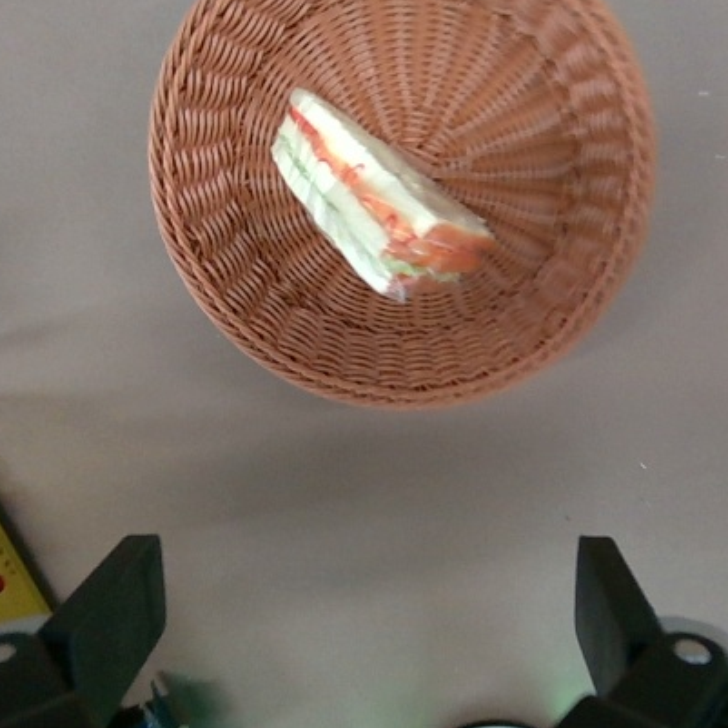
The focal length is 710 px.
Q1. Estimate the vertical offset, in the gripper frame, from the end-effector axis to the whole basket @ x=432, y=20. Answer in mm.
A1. up: 187

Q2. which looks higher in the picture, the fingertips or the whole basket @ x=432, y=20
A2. the whole basket @ x=432, y=20

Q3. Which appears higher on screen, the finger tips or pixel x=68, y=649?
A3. the finger tips

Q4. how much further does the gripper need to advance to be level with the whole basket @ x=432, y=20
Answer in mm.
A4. 291

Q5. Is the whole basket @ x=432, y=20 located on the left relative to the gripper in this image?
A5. no

